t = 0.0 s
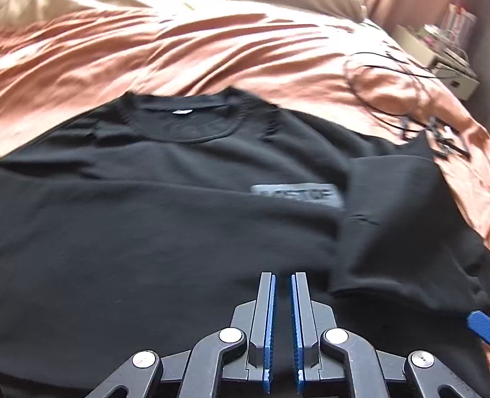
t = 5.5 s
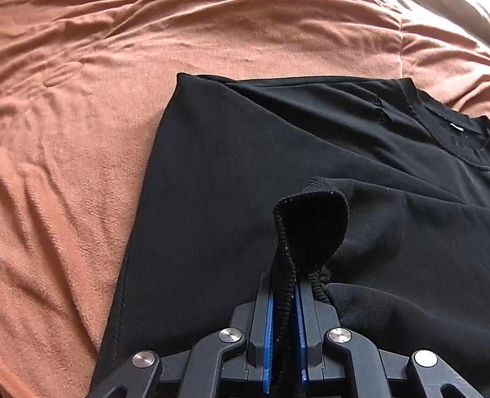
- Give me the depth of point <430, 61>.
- 0.322 m
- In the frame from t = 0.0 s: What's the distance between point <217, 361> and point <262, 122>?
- 0.342 m
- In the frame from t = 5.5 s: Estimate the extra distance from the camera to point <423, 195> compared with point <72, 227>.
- 0.033 m
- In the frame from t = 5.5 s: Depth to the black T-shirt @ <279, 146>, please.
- 0.209 m
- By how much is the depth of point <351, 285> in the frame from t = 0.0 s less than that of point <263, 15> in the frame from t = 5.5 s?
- 0.111 m
